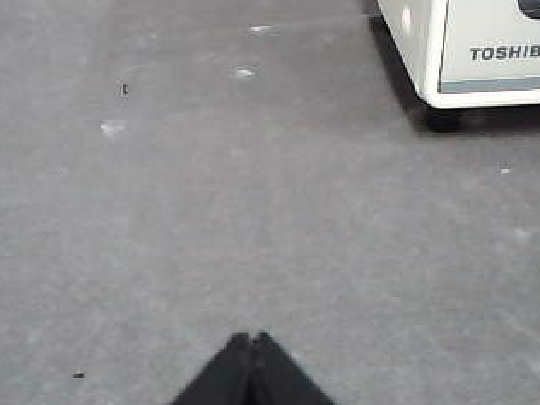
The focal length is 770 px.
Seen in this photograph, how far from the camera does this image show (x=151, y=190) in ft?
1.268

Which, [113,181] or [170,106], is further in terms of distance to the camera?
[170,106]

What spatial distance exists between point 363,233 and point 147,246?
97 mm

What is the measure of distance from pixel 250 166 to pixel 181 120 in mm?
66

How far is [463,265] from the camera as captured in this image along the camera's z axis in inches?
13.05

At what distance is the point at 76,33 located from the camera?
0.564 m

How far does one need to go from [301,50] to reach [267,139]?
4.77 inches

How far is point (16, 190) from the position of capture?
390 millimetres

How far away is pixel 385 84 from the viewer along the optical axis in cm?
47.8

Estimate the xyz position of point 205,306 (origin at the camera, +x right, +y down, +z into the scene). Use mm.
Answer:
(-26, 42, 313)

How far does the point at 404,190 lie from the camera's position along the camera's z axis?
1.249 feet

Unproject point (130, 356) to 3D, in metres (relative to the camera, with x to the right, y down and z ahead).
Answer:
(-0.053, 0.058, 0.291)

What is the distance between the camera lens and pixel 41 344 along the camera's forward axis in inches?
11.72

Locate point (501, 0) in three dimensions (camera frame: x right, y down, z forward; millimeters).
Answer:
(109, -95, 368)

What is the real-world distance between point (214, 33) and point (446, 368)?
0.344m

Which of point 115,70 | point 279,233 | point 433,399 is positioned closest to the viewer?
point 433,399

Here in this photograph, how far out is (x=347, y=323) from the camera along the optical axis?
0.997 feet

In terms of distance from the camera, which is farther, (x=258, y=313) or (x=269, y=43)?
(x=269, y=43)

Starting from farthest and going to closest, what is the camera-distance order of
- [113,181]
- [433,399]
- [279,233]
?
[113,181]
[279,233]
[433,399]

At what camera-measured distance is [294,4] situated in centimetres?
60.1

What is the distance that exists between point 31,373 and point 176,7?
383mm

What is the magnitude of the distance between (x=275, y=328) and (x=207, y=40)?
0.981 feet

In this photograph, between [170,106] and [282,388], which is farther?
[170,106]
